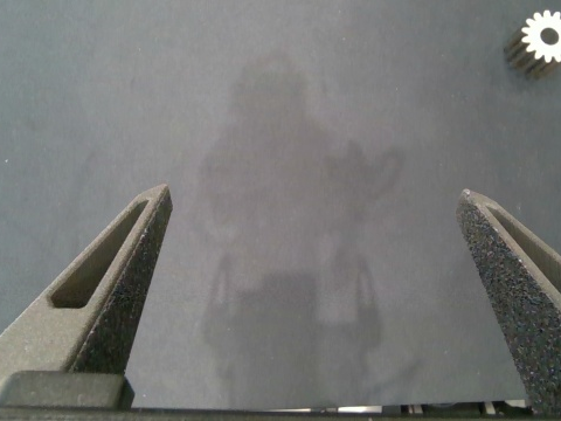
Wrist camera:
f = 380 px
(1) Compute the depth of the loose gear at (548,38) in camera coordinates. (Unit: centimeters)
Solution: Approx. 29.2 centimeters
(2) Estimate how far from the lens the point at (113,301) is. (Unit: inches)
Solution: Approx. 3.2 inches
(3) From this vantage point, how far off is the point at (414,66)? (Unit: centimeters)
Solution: Approx. 31.1 centimeters
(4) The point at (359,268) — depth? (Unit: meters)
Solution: Approx. 0.289 meters
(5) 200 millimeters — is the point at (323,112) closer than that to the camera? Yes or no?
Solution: No
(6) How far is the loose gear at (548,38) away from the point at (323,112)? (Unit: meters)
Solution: Approx. 0.185 meters
